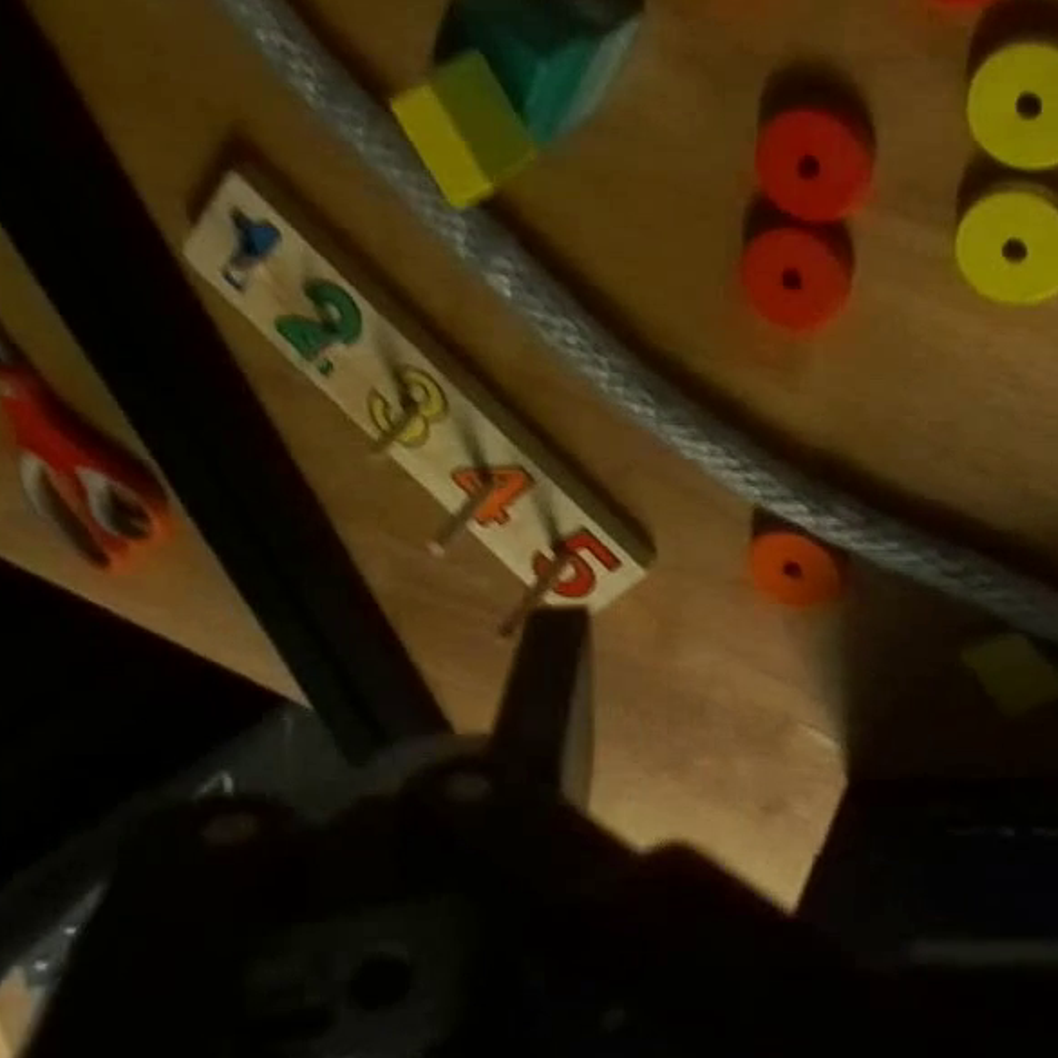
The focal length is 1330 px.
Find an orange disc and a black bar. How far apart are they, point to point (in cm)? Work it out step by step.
Orange disc: at (774, 581), depth ≈ 50.7 cm
Black bar: at (118, 293), depth ≈ 54.0 cm
Gap in the image plane ≈ 28.9 cm
Depth gap = 54.0 − 50.7 = 3.3 cm
Distance = √(gap in the image plane² + depth gap²) = √(28.9² + 3.3²) = 29.1 cm
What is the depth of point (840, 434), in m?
0.468
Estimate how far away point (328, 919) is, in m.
0.110
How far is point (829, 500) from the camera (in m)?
0.470
